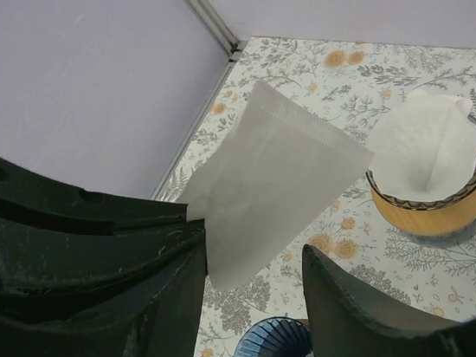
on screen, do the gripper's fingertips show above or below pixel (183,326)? above
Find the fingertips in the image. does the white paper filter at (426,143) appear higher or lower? higher
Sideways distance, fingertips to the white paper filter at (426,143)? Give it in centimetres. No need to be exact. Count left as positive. -18
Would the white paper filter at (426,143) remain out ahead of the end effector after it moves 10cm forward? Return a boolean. true
